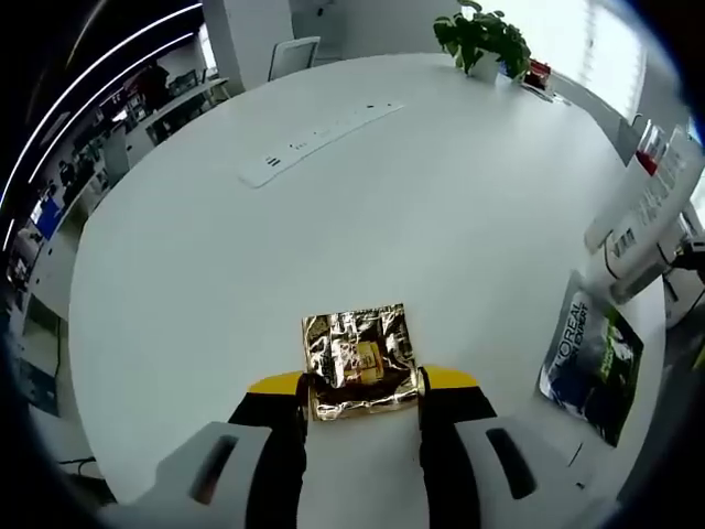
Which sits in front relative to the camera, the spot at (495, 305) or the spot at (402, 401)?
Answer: spot at (402, 401)
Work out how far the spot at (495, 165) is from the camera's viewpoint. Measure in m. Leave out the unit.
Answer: 0.228
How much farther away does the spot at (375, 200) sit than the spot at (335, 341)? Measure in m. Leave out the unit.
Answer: 0.078
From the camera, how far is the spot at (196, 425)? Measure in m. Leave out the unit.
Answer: 0.106
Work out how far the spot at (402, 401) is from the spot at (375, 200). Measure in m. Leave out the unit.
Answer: 0.162
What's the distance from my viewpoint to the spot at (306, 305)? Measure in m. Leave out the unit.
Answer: 0.153
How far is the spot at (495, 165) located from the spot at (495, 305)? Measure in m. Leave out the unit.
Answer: 0.184
